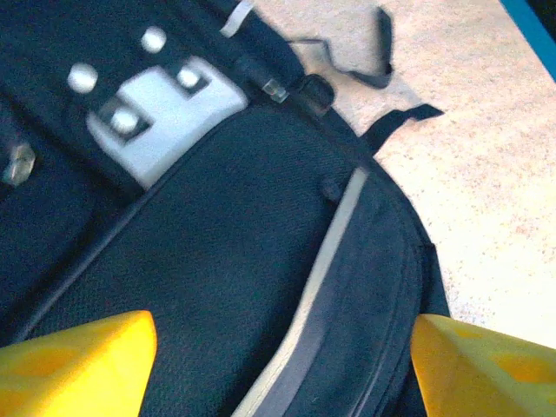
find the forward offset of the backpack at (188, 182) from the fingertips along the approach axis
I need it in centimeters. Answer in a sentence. Measured along the approach axis, the fingertips are short of the backpack at (188, 182) by 11.0 cm.
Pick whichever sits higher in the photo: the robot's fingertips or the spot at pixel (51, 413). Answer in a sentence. The robot's fingertips are higher in the photo.
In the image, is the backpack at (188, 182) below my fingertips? No.
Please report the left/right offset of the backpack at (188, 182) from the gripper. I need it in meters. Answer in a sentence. Lining my fingers up with the backpack at (188, 182) takes a sideways move of 0.054 m left.
